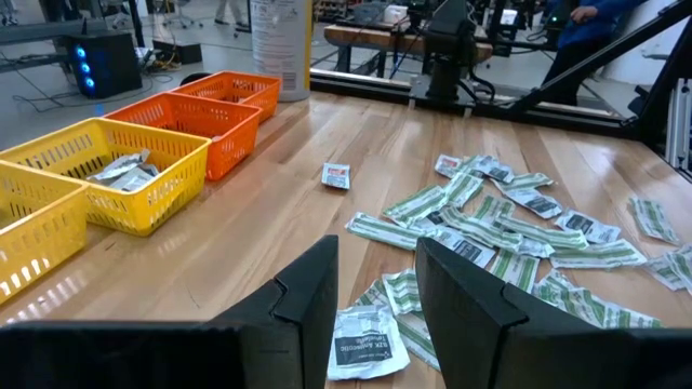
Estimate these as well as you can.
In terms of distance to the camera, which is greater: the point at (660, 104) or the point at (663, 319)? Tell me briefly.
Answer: Probably the point at (660, 104).
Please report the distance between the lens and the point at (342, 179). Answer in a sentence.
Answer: It's 42.4cm away.
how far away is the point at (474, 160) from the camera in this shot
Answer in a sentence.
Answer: I'd say 49.2cm.
